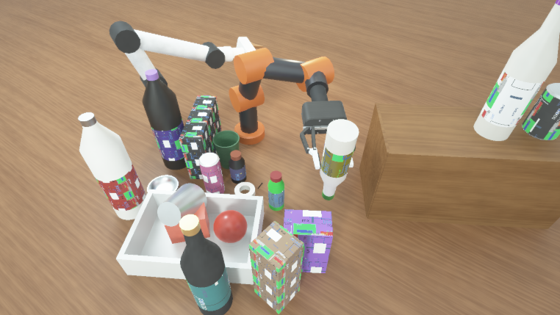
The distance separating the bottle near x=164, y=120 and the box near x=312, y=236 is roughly 20.0 in.
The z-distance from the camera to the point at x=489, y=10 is 77.4 in.
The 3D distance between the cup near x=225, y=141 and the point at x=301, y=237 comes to 18.0 in.
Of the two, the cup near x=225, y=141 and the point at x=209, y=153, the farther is the cup near x=225, y=141.
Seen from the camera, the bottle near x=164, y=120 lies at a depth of 34.6 in.
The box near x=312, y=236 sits 26.0 in from the camera.
